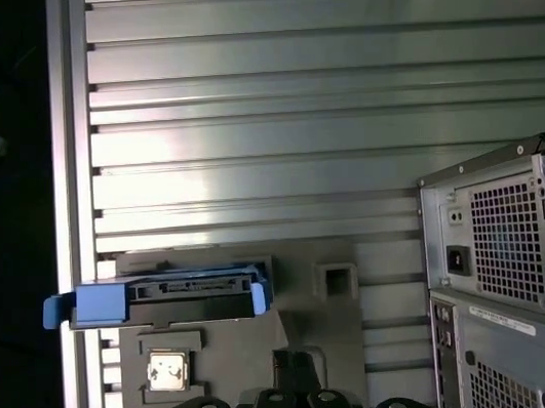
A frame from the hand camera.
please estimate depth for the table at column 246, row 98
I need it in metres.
0.383 metres

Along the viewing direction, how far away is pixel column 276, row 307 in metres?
0.363 metres

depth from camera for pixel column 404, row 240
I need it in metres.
0.377 metres

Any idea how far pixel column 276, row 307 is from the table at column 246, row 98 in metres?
0.194 metres

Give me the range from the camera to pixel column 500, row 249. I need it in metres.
0.278 metres

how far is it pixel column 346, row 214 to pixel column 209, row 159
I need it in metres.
0.137 metres

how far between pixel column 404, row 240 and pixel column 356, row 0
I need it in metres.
0.234 metres

